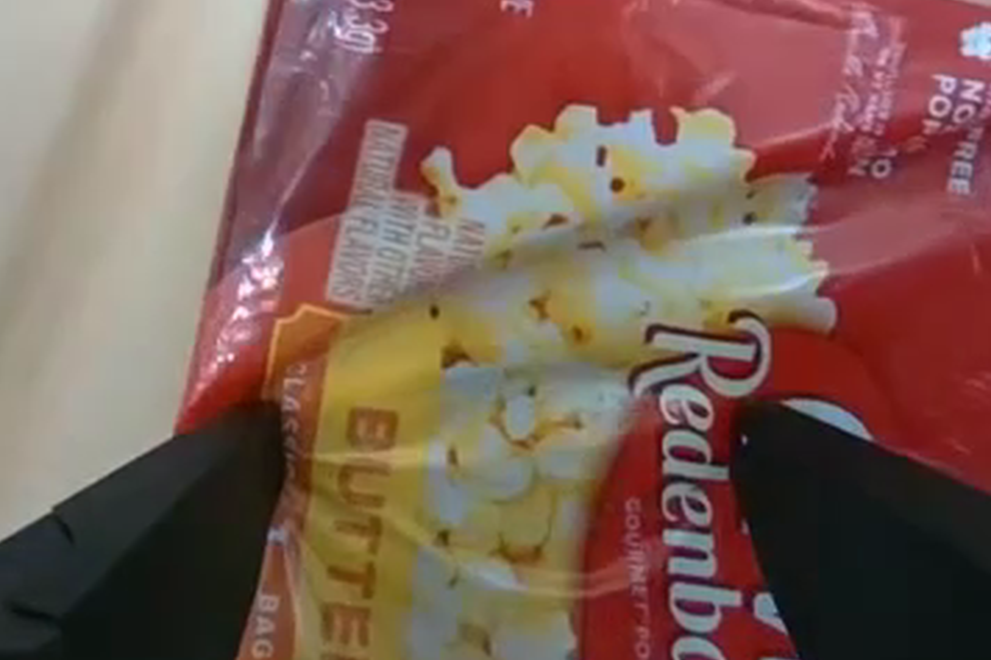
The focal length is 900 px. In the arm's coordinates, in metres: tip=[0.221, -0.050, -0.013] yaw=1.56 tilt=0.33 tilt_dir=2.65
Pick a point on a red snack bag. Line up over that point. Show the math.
Red snack bag: pixel (661, 174)
Going straight down, the gripper lands at: (508, 432)
Error right in the image: about 0.017 m
Error up in the image: about 0.030 m
Image right, in the arm's axes = (cos(yaw), sin(yaw)) = (cos(1.56), sin(1.56)) = (0.011, 1.000)
Image up, in the arm's axes = (-sin(yaw), cos(yaw)) = (-1.000, 0.011)
Move = error right * image right + error up * image up = 0.017 * (0.011, 1.000) + 0.030 * (-1.000, 0.011) = (-0.030, 0.017) m
New position = tip + move = (0.221, -0.050) + (-0.030, 0.017) = (0.191, -0.033) m
Length of the move = sqrt((-0.030)^2 + 0.017^2) = 0.034 m
Lined up to begin with (within 0.02 m)? 0.034 >= 0.02, so no
